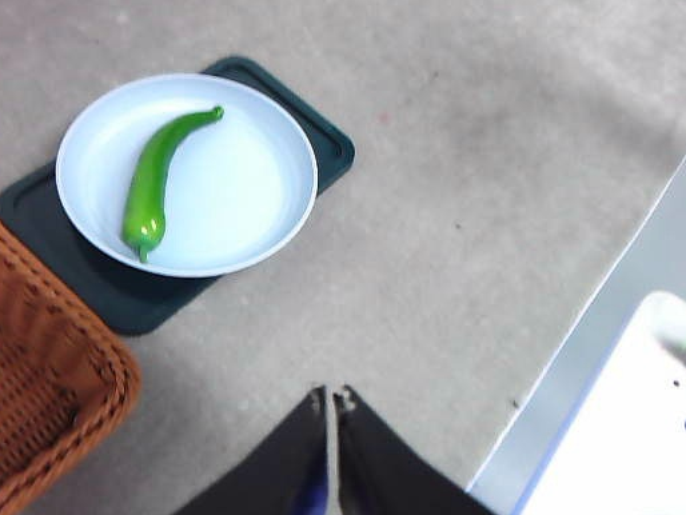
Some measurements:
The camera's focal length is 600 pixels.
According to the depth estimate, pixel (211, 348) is 44.0 cm from the camera.
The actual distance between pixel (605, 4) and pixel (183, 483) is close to 71.1 cm.
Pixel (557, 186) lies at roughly 58.7 cm from the camera.
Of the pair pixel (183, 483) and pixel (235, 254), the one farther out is pixel (235, 254).
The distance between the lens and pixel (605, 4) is 74.9 cm.
